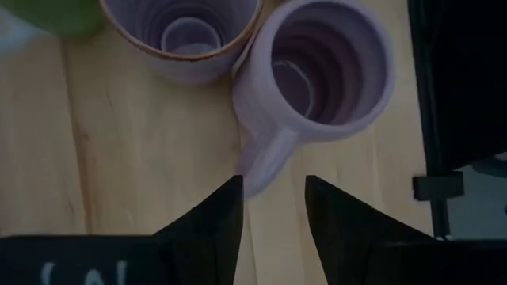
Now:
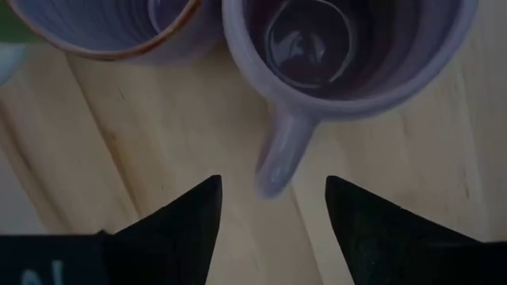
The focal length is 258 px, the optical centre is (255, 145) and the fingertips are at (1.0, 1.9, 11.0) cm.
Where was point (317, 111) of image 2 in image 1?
[307, 131]
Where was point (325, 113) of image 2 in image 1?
[312, 133]
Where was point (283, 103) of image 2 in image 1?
[285, 118]
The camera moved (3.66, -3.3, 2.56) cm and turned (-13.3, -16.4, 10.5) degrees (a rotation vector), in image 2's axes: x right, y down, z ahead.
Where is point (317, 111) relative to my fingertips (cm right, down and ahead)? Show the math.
In image 1: (307, 131)
Lens distortion: small
Corrected for the turn = (307, 131) rotated by (13.3, 16.4, -10.5) degrees = (385, 45)
Shift in x = 385 - 317 = 68 px
Pixels from centre = 385 - 255 = 130 px
Depth = (focal length * move right - pixels from centre * move ahead) / shift = (258 * 3.66 - 130 * 2.56) / 68 = (944.28 - 332.8) / 68 = 611.48 / 68 = 9.0 cm
Right of the camera = (x - centre x) * depth / focal length = (317 - 255) * 9.0 / 258 = 2.2 cm
Down from the camera = (y - centre y) * depth / focal length = (111 - 145) * 9.0 / 258 = -1.2 cm
From the fingertips = (right, down, depth) - fingertips = (2.2, -1.2, 9.0) - (1.0, 1.9, 11.0) = (1.2, -3.1, -2.0) cm
Between the fingers? no
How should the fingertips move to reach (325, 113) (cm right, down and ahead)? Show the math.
In image 1: (312, 133)
Lens distortion: small
Corrected for the turn = (312, 133) rotated by (13.3, 16.4, -10.5) degrees = (392, 46)
Shift in x = 392 - 325 = 67 px
Pixels from centre = 392 - 255 = 137 px
Depth = (focal length * move right - pixels from centre * move ahead) / shift = (258 * 3.66 - 137 * 2.56) / 67 = (944.28 - 350.72) / 67 = 593.56 / 67 = 8.9 cm
Right of the camera = (x - centre x) * depth / focal length = (325 - 255) * 8.9 / 258 = 2.4 cm
Down from the camera = (y - centre y) * depth / focal length = (113 - 145) * 8.9 / 258 = -1.1 cm
From the fingertips = (right, down, depth) - fingertips = (2.4, -1.1, 8.9) - (1.0, 1.9, 11.0) = (1.4, -3.0, -2.1) cm
Between the fingers? no
